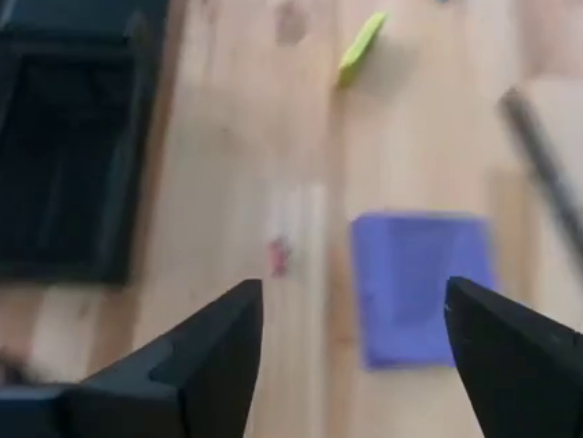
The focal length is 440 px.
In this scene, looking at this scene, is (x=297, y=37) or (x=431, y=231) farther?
(x=297, y=37)

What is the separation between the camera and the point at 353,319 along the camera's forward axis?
0.714 feet

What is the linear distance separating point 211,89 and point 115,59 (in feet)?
0.19

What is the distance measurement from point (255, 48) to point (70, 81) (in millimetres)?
104

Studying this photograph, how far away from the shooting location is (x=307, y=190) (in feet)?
0.79

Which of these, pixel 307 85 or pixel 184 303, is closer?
pixel 184 303

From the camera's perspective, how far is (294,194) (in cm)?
23.8

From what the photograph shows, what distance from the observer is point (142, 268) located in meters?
0.22

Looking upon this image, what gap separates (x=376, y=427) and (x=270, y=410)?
1.97 inches

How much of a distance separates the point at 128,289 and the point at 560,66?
29.9cm

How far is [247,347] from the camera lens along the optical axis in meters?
0.09

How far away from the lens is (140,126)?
0.762ft

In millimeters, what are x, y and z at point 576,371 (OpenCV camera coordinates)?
(41, 22, 60)

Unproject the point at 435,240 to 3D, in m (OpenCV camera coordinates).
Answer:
(0.077, 0.012, 0.230)

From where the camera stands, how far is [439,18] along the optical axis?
0.29 m

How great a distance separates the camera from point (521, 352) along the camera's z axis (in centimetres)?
7.2

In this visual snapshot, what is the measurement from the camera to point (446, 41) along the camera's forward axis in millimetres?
282

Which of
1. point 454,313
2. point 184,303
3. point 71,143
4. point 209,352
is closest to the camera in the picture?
point 209,352

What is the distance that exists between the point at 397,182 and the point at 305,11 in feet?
0.42

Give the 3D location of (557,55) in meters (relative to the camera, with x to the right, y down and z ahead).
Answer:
(0.181, -0.111, 0.286)

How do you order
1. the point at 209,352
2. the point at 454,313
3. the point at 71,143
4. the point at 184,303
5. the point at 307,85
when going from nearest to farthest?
the point at 209,352, the point at 454,313, the point at 184,303, the point at 71,143, the point at 307,85

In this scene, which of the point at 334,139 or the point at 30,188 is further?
the point at 334,139

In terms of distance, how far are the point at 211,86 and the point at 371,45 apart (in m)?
0.10
